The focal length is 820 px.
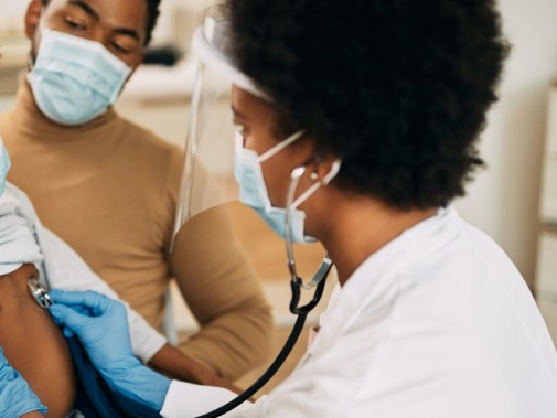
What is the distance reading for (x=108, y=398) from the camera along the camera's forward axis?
1209mm

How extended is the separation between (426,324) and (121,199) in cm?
86

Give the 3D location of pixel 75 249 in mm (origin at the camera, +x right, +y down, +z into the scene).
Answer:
(-380, 77, 1520)

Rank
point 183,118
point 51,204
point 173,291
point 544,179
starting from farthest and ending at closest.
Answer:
point 183,118
point 173,291
point 544,179
point 51,204

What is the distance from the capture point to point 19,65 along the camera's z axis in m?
2.42

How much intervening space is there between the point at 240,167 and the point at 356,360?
0.95ft

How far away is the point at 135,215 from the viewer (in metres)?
1.56

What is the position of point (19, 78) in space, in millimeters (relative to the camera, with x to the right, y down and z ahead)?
(-787, -397, 2445)

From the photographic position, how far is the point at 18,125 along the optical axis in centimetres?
157

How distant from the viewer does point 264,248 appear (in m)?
4.01

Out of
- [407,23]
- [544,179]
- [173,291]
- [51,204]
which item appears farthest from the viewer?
[173,291]

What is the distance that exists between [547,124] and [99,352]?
210 centimetres

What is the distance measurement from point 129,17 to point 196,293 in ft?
1.82

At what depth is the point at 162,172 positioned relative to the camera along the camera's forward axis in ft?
5.27

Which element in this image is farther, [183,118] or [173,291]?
[183,118]

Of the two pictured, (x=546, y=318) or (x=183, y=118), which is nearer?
(x=546, y=318)

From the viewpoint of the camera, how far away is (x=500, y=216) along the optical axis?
134 inches

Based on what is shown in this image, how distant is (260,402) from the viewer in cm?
115

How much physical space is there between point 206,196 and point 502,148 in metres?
2.43

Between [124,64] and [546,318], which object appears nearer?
[124,64]

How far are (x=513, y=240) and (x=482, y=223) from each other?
0.14 meters

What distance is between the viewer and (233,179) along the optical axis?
3.44 feet

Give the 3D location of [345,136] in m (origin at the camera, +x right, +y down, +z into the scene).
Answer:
(0.07, -0.07, 0.85)
